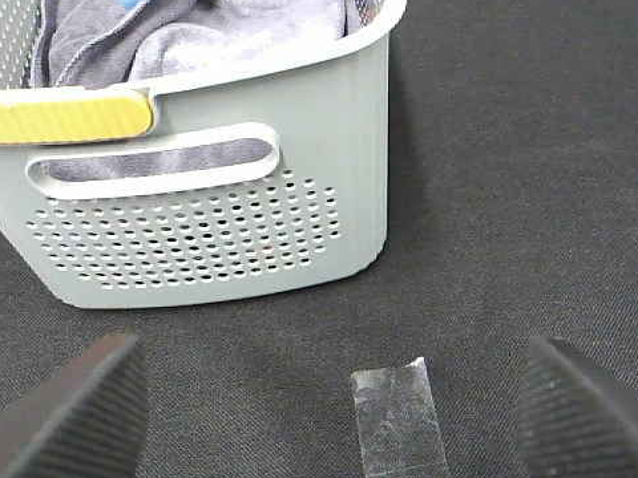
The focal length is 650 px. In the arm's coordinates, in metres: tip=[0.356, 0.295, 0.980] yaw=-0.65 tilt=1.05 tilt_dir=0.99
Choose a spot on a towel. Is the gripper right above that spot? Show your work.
Towel: pixel (230, 41)
Where the gripper would land: below the image
Error right in the image ~ -0.087 m
Error up in the image ~ 0.328 m
Image right, in the arm's axes = (cos(yaw), sin(yaw)) = (cos(-0.65), sin(-0.65)) = (0.796, -0.605)
Image up, in the arm's axes = (-sin(yaw), cos(yaw)) = (0.605, 0.796)
Move = error right * image right + error up * image up = -0.087 * (0.796, -0.605) + 0.328 * (0.605, 0.796) = (0.129, 0.314) m
Target = tip + move = (0.356, 0.295) + (0.129, 0.314) = (0.485, 0.609) m
Distance to move = sqrt(0.129**2 + 0.314**2) = 0.339 m
Lined up (within 0.02 m)? 0.339 >= 0.02, so no
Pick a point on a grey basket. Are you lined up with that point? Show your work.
Grey basket: pixel (206, 226)
Where the gripper would land: below the image
Error right in the image ~ -0.088 m
Error up in the image ~ 0.173 m
Image right, in the arm's axes = (cos(yaw), sin(yaw)) = (cos(-0.65), sin(-0.65)) = (0.796, -0.605)
Image up, in the arm's axes = (-sin(yaw), cos(yaw)) = (0.605, 0.796)
Move = error right * image right + error up * image up = -0.088 * (0.796, -0.605) + 0.173 * (0.605, 0.796) = (0.035, 0.191) m
Target = tip + move = (0.356, 0.295) + (0.035, 0.191) = (0.391, 0.486) m
Distance to move = sqrt(0.035**2 + 0.191**2) = 0.194 m
Lined up (within 0.02 m)? 0.194 >= 0.02, so no
